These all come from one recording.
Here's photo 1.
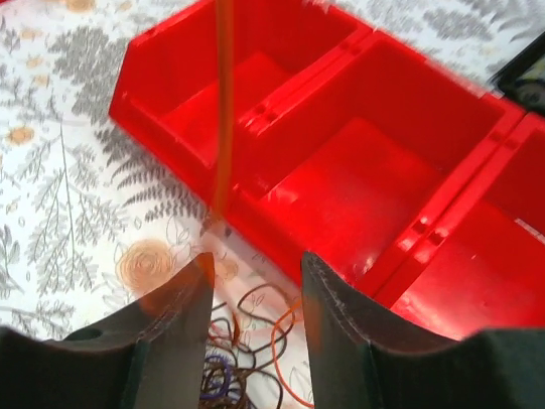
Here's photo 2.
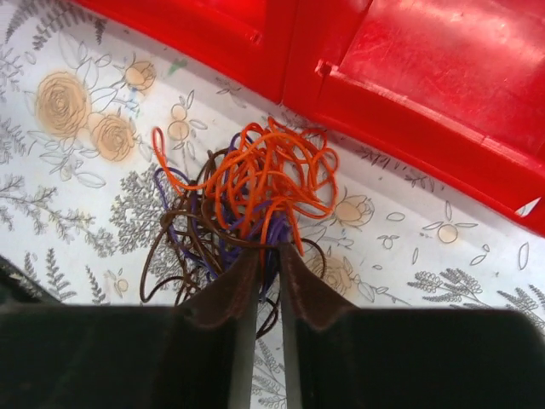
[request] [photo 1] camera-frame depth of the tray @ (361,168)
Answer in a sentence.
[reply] The tray @ (361,168) sits 32.9 centimetres from the camera.
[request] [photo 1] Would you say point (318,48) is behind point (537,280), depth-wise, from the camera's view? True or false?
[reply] true
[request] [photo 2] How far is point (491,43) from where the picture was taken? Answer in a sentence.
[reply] Relative to the camera, point (491,43) sits at a depth of 14.8 centimetres.
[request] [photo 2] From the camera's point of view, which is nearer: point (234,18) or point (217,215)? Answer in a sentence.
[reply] In the comparison between point (234,18) and point (217,215), the closer to the camera is point (234,18).
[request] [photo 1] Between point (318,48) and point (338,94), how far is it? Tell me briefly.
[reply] Straight-line distance, point (338,94) to point (318,48): 6.5 centimetres.
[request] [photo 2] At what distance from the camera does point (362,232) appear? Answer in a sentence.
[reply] Point (362,232) is at a depth of 17.1 centimetres.
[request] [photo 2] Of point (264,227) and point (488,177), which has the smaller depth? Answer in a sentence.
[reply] From the camera's viewpoint, the closer of point (264,227) and point (488,177) is point (488,177).
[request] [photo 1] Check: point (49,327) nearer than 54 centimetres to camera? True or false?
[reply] true
